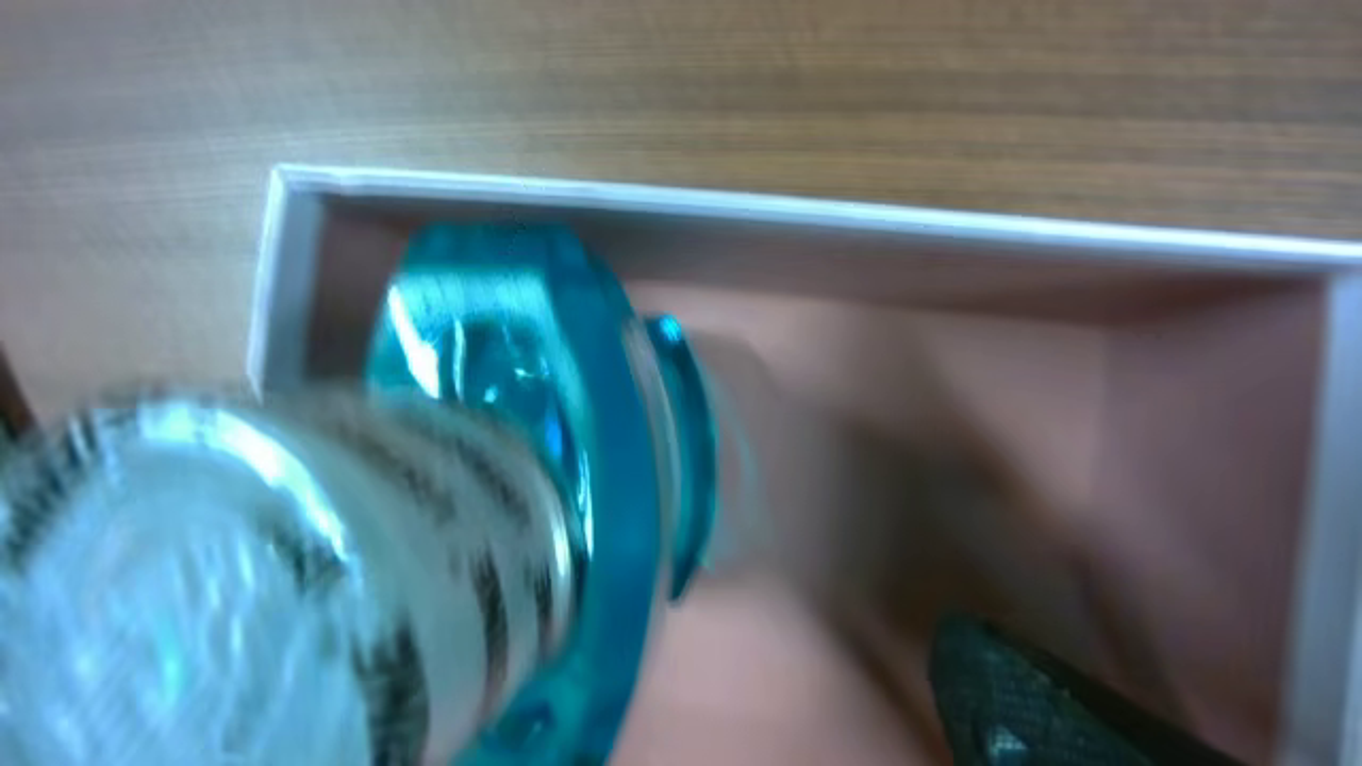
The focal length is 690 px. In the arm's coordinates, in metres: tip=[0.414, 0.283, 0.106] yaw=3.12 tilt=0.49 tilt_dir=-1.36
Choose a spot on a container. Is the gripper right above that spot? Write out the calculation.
Container: pixel (1043, 401)
Going straight down, the gripper lands at: (673, 634)
Error right in the picture ≈ 0.093 m
Error up in the picture ≈ 0.035 m
Picture right, in the arm's axes = (cos(yaw), sin(yaw)) = (cos(3.12), sin(3.12)) = (-1.000, 0.022)
Picture up, in the arm's axes = (-sin(yaw), cos(yaw)) = (-0.022, -1.000)
Move = error right × picture right + error up × picture up = 0.093 × (-1.000, 0.022) + 0.035 × (-0.022, -1.000) = (-0.094, -0.033) m
Target = tip + move = (0.414, 0.283) + (-0.094, -0.033) = (0.320, 0.250) m
Length of the move = √((-0.094)² + (-0.033)²) = 0.100 m
Lined up (within 0.02 m)? 0.100 ≥ 0.02, so no
